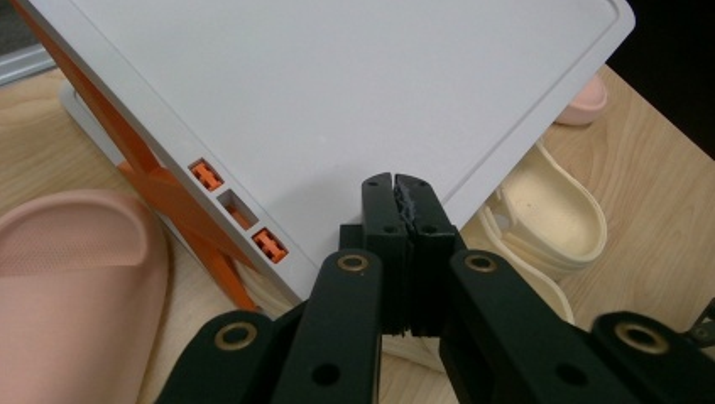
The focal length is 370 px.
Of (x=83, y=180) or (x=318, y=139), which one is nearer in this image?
(x=318, y=139)

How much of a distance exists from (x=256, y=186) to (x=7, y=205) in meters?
0.24

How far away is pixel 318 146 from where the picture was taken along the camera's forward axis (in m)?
0.12

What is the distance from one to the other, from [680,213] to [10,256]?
59.6cm

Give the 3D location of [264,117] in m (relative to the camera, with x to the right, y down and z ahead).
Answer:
(-0.030, -0.027, 0.116)

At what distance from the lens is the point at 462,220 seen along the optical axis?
0.350ft

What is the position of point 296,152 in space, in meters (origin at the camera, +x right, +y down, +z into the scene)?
(-0.019, -0.015, 0.115)

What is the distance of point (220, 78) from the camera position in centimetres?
11.7

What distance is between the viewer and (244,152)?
0.360 feet

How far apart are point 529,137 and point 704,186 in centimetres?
45.8

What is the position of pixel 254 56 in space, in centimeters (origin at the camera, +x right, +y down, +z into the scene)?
(-3.5, -4.9, 12.3)

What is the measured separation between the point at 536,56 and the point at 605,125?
34.7 cm

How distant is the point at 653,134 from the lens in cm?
45.3

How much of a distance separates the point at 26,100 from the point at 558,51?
355 mm

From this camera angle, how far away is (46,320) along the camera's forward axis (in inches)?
6.53

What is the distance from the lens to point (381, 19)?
0.15m

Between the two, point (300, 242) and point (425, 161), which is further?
point (425, 161)

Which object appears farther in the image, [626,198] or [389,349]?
[626,198]

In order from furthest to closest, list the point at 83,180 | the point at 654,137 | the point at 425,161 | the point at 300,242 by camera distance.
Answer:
the point at 654,137
the point at 83,180
the point at 425,161
the point at 300,242

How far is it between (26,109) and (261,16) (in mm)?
251

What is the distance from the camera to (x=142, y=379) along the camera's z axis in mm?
220

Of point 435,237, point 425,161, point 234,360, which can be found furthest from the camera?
point 425,161

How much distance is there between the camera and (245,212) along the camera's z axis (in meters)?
0.10
